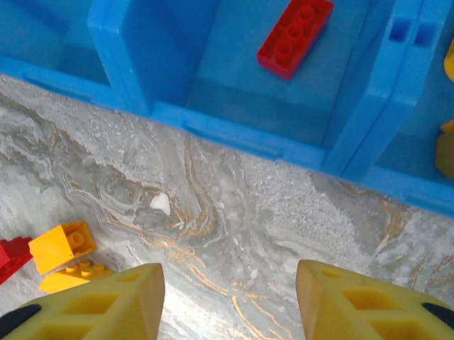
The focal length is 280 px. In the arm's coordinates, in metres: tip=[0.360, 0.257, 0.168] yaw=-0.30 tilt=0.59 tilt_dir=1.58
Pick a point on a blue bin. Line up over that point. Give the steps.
Blue bin: at (172, 63)
Where the gripper would land: (265, 230)
Error right in the image ≈ -0.060 m
Error up in the image ≈ 0.131 m
Image right, in the arm's axes = (cos(yaw), sin(yaw)) = (cos(-0.30), sin(-0.30)) = (0.955, -0.296)
Image up, in the arm's axes = (-sin(yaw), cos(yaw)) = (0.296, 0.955)
Move = error right · image right + error up · image up = -0.060 · (0.955, -0.296) + 0.131 · (0.296, 0.955) = (-0.019, 0.143) m
New position = tip + move = (0.360, 0.257) + (-0.019, 0.143) = (0.341, 0.400) m
Length of the move = √((-0.019)² + 0.143²) = 0.144 m
Lined up before moving (within 0.02 m)? 0.144 ≥ 0.02, so no
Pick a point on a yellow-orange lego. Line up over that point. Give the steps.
Yellow-orange lego: at (69, 241)
Where the gripper would land: (265, 230)
Error right in the image ≈ -0.168 m
Error up in the image ≈ -0.007 m
Image right, in the arm's axes = (cos(yaw), sin(yaw)) = (cos(-0.30), sin(-0.30)) = (0.955, -0.296)
Image up, in the arm's axes = (-sin(yaw), cos(yaw)) = (0.296, 0.955)
Move = error right · image right + error up · image up = -0.168 · (0.955, -0.296) + (-0.007) · (0.296, 0.955) = (-0.163, 0.043) m
New position = tip + move = (0.360, 0.257) + (-0.163, 0.043) = (0.197, 0.300) m
Length of the move = √((-0.163)² + 0.043²) = 0.169 m
Lined up before moving (within 0.02 m)? 0.169 ≥ 0.02, so no
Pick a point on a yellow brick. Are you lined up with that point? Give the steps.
Yellow brick: at (72, 276)
Where the gripper would land: (265, 230)
Error right in the image ≈ -0.164 m
Error up in the image ≈ -0.037 m
Image right, in the arm's axes = (cos(yaw), sin(yaw)) = (cos(-0.30), sin(-0.30)) = (0.955, -0.296)
Image up, in the arm's axes = (-sin(yaw), cos(yaw)) = (0.296, 0.955)
Move = error right · image right + error up · image up = -0.164 · (0.955, -0.296) + (-0.037) · (0.296, 0.955) = (-0.168, 0.013) m
New position = tip + move = (0.360, 0.257) + (-0.168, 0.013) = (0.192, 0.270) m
Length of the move = √((-0.168)² + 0.013²) = 0.169 m
Lined up (within 0.02 m)? 0.169 ≥ 0.02, so no
